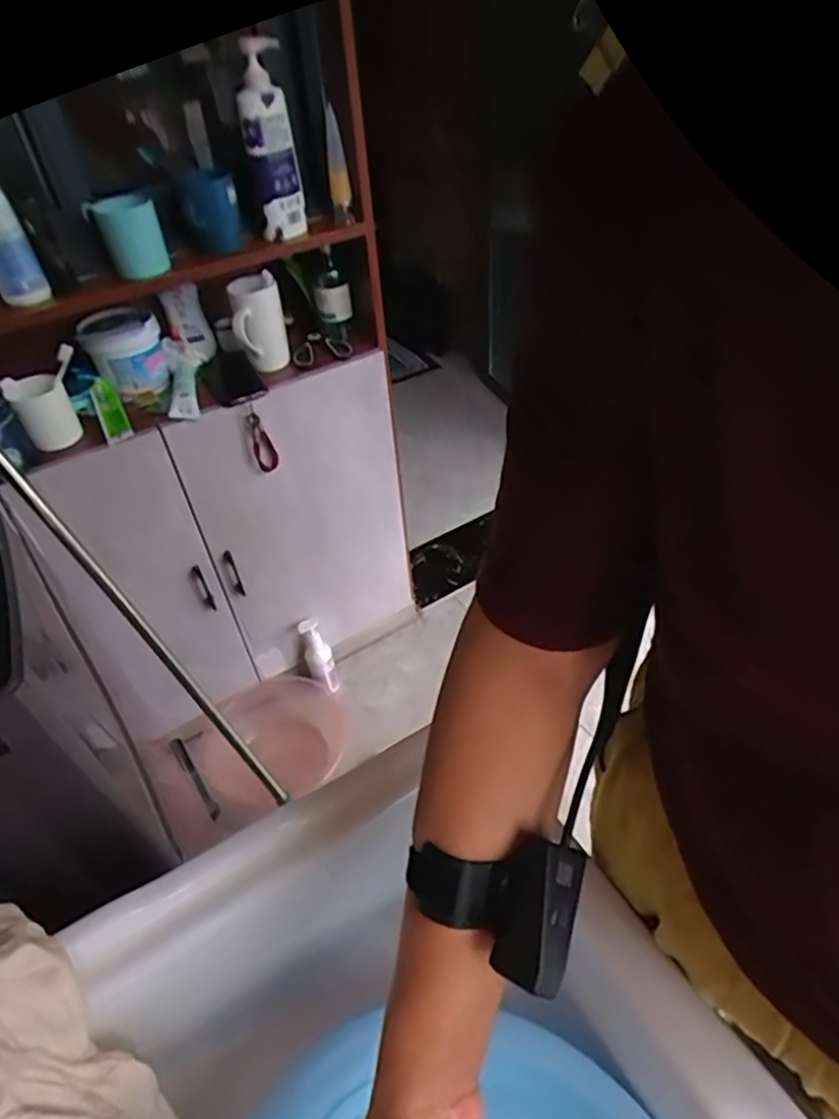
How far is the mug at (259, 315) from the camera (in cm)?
112.4
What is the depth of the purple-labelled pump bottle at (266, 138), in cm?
98.4
